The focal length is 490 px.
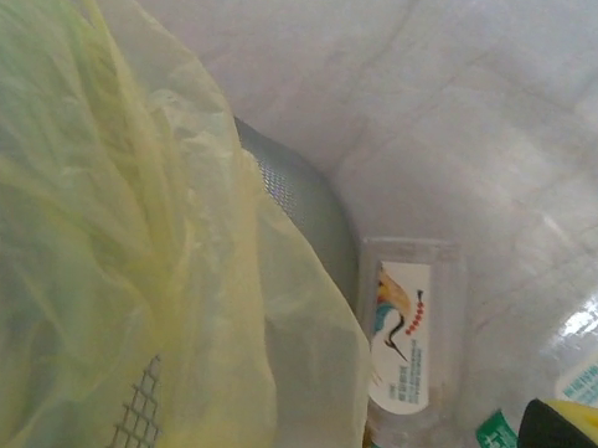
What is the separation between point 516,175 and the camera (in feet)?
0.920

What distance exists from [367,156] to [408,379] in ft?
0.487

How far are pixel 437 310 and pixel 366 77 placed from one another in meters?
0.168

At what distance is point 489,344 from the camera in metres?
0.280

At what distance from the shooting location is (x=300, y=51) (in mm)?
358

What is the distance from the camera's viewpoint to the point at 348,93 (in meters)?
0.337

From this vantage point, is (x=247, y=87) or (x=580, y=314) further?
(x=247, y=87)

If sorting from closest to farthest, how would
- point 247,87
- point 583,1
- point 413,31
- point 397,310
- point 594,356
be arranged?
point 594,356 < point 397,310 < point 583,1 < point 413,31 < point 247,87

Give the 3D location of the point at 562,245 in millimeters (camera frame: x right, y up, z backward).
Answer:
(144, -12, -266)

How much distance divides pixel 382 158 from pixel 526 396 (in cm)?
16.6

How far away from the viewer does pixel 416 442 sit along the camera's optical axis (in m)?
0.256

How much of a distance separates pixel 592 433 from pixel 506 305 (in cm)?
21.7

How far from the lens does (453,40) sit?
30.4 cm

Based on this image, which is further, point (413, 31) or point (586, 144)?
point (413, 31)

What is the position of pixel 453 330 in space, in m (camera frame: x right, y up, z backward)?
(0.084, -0.058, -0.262)

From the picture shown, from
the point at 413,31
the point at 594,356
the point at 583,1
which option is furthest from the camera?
the point at 413,31

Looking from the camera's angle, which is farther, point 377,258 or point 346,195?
point 346,195

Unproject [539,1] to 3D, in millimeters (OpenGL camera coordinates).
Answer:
(137, 127, -282)

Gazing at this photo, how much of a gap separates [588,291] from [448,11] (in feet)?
0.607

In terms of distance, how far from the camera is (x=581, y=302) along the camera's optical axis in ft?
0.850

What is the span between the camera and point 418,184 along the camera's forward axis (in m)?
0.308

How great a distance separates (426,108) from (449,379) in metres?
0.164

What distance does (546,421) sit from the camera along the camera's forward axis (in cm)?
8.3
